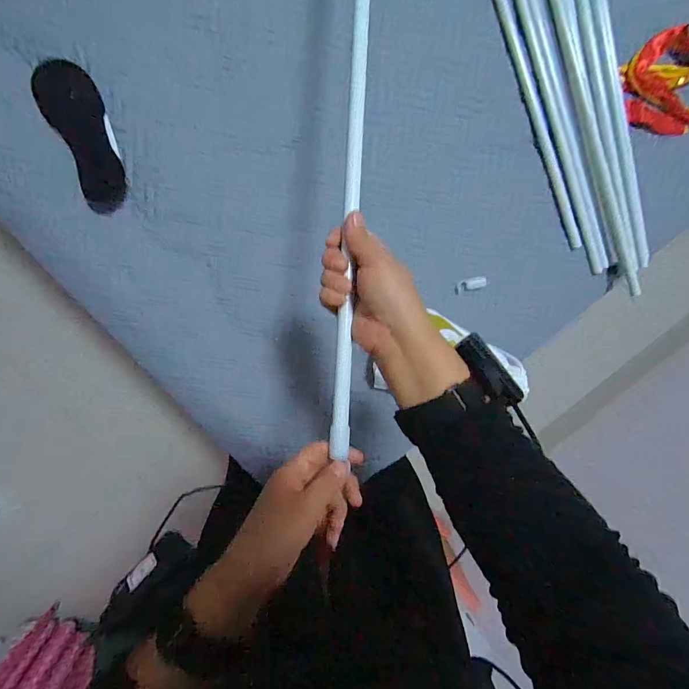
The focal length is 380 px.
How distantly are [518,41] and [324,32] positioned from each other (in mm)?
297

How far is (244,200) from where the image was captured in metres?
0.589

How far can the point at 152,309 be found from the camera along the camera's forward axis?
1.935 ft

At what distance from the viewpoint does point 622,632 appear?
0.235 meters

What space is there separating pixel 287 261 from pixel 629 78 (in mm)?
624

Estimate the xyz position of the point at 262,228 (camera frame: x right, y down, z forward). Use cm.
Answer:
(-13.0, -18.2, 59.7)

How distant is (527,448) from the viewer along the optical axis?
30.7 centimetres

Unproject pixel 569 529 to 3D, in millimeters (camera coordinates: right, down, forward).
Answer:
(166, 136, 277)

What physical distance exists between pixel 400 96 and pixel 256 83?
22.0 centimetres

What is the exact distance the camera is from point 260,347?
632mm

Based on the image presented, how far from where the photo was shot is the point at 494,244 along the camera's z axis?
2.146 feet

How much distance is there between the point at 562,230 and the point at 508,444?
489 mm

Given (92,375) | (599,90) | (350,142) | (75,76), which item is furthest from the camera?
(92,375)

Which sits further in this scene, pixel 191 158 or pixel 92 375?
pixel 92 375

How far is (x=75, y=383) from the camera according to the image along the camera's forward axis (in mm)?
1305

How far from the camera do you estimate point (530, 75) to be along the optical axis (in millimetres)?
590

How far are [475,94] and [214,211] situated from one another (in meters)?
0.450

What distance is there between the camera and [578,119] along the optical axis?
0.600 m

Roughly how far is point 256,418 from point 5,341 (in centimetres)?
116.3

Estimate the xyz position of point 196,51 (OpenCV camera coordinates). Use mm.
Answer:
(-218, -432, 561)

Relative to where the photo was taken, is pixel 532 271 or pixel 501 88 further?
pixel 532 271

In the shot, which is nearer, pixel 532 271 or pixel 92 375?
pixel 532 271

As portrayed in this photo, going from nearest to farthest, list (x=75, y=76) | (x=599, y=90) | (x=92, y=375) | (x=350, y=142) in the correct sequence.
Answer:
1. (x=350, y=142)
2. (x=75, y=76)
3. (x=599, y=90)
4. (x=92, y=375)
